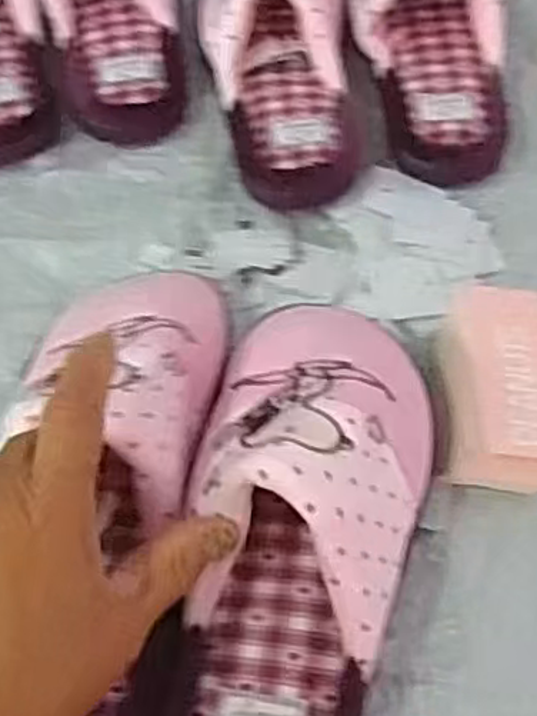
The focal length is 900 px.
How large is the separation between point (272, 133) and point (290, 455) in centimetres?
25.4

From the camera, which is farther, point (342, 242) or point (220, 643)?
point (342, 242)

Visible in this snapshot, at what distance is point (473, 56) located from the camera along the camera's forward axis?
0.570m

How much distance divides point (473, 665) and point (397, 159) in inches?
11.80

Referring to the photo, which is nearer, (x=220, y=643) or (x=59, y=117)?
(x=220, y=643)

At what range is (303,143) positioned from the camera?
20.77 inches

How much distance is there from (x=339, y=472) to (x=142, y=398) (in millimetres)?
88

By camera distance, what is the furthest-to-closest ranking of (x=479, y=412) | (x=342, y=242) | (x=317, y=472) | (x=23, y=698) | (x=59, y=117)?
(x=59, y=117)
(x=342, y=242)
(x=479, y=412)
(x=317, y=472)
(x=23, y=698)

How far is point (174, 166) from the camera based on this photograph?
1.839 ft

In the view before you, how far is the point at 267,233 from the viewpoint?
521 millimetres

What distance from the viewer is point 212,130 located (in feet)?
1.875

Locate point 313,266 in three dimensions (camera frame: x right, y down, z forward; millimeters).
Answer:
(25, -51, 507)

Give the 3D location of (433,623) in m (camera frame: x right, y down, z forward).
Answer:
(0.072, 0.116, 0.391)

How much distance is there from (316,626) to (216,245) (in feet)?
0.762

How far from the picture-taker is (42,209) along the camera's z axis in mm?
542

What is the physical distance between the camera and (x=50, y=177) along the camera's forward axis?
1.830 feet

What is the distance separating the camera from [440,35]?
588 millimetres

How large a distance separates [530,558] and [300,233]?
22.2cm

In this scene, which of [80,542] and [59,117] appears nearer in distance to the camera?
[80,542]

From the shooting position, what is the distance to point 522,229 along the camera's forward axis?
52.2 cm

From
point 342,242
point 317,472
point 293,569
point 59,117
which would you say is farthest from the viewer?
point 59,117

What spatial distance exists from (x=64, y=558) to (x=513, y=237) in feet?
1.087

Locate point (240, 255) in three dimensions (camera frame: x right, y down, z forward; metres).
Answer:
(-0.016, -0.057, 0.507)
